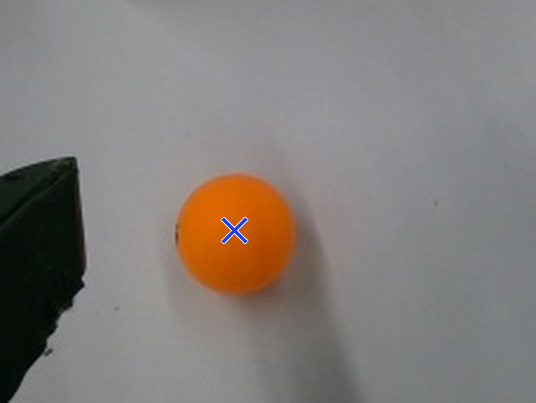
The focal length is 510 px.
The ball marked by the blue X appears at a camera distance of sixteen centimetres.
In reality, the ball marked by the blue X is four centimetres wide.
